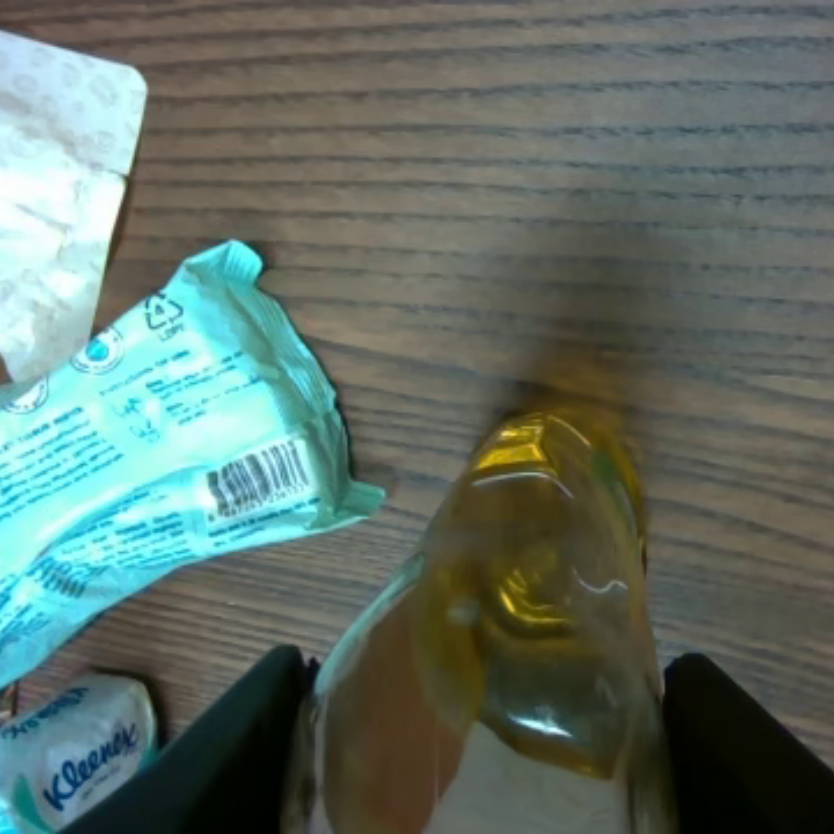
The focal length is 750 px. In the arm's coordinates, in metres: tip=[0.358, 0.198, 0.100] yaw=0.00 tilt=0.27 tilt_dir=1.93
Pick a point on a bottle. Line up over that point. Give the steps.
Bottle: at (478, 728)
Spot straight below the gripper: (508, 689)
Gap right in the image ≈ -0.002 m
Gap up in the image ≈ 0.003 m
Image right, in the arm's axes = (cos(yaw), sin(yaw)) = (cos(0.00), sin(0.00)) = (1.000, 0.000)
Image up, in the arm's axes = (-sin(yaw), cos(yaw)) = (0.000, 1.000)
Move = gap right · image right + gap up · image up = -0.002 · (1.000, 0.000) + 0.003 · (0.000, 1.000) = (-0.002, 0.003) m
New position = tip + move = (0.358, 0.198) + (-0.002, 0.003) = (0.356, 0.201) m
Distance to move = √((-0.002)² + 0.003²) = 0.004 m
Already lined up (within 0.02 m)? 0.004 < 0.02, so yes
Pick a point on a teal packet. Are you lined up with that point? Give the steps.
Teal packet: at (154, 462)
Spot straight below the gripper: (508, 689)
Gap right in the image ≈ -0.096 m
Gap up in the image ≈ 0.006 m
Image right, in the arm's axes = (cos(yaw), sin(yaw)) = (cos(0.00), sin(0.00)) = (1.000, 0.000)
Image up, in the arm's axes = (-sin(yaw), cos(yaw)) = (0.000, 1.000)
Move = gap right · image right + gap up · image up = -0.096 · (1.000, 0.000) + 0.006 · (0.000, 1.000) = (-0.096, 0.006) m
New position = tip + move = (0.358, 0.198) + (-0.096, 0.006) = (0.262, 0.204) m
Distance to move = √((-0.096)² + 0.006²) = 0.096 m
Lined up (within 0.02 m)? 0.096 ≥ 0.02, so no
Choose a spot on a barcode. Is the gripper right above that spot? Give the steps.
Barcode: at (262, 478)
Spot straight below the gripper: (508, 689)
Gap right in the image ≈ -0.070 m
Gap up in the image ≈ 0.002 m
Image right, in the arm's axes = (cos(yaw), sin(yaw)) = (cos(0.00), sin(0.00)) = (1.000, 0.000)
Image up, in the arm's axes = (-sin(yaw), cos(yaw)) = (0.000, 1.000)
Move = gap right · image right + gap up · image up = -0.070 · (1.000, 0.000) + 0.002 · (0.000, 1.000) = (-0.070, 0.002) m
New position = tip + move = (0.358, 0.198) + (-0.070, 0.002) = (0.288, 0.200) m
Distance to move = √((-0.070)² + 0.002²) = 0.070 m
Lined up (within 0.02 m)? 0.070 ≥ 0.02, so no
